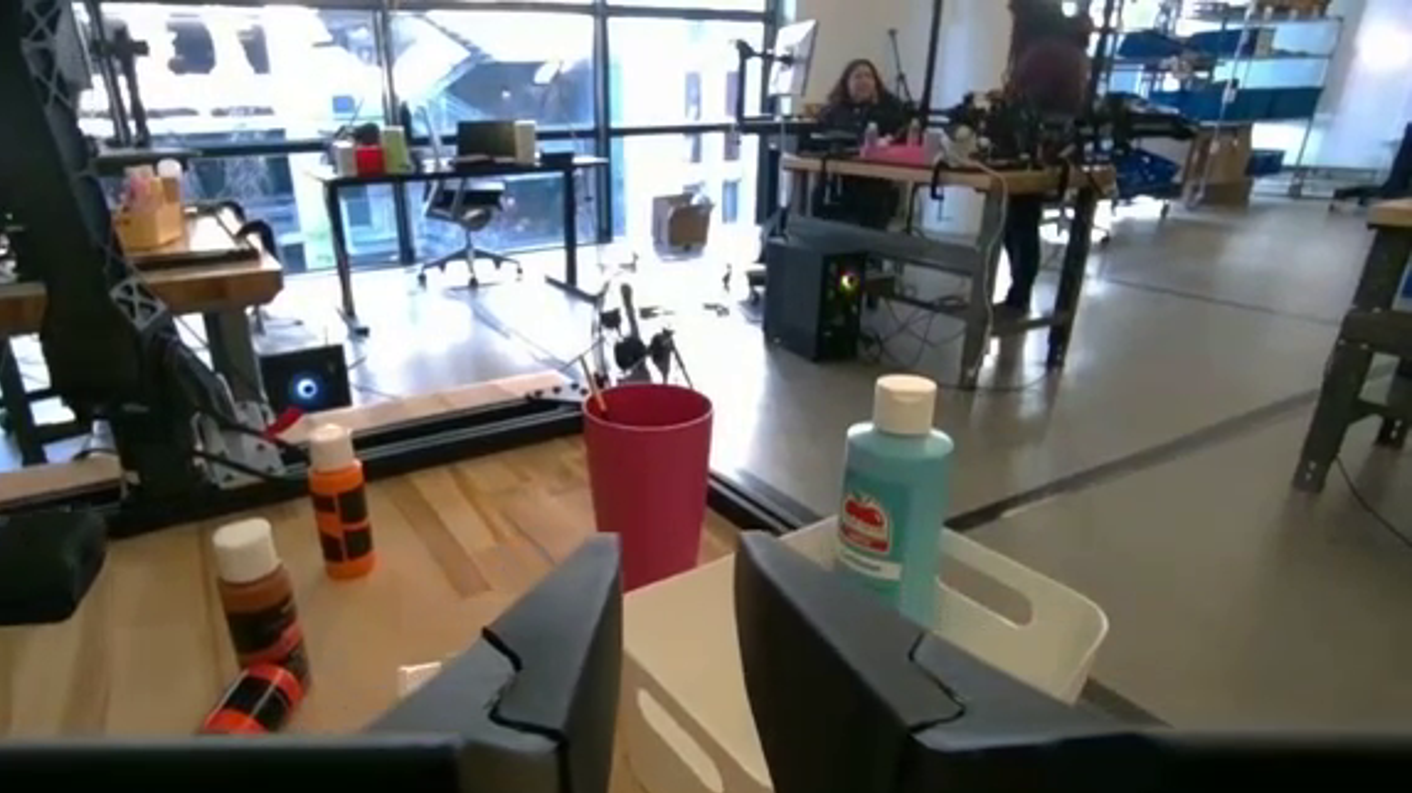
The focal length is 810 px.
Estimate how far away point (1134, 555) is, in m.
2.094
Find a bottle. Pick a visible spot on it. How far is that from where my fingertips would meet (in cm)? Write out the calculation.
Where the fingertips would meet: at (696, 571), depth ~ 10.9 cm
Bottle: at (900, 451), depth ~ 37.3 cm
Ahead = object depth - fingertip depth = 37.3 - 10.9 = 26.4 cm
Right of the fingertips ~ 12.1 cm
Down from the fingertips ~ -1.1 cm
Distance = sqrt(ahead**2 + right**2 + down**2) = sqrt(26.4**2 + 12.1**2 + (-1.1)**2) = 29.1 cm
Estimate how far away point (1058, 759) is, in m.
0.045
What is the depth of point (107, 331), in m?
0.529
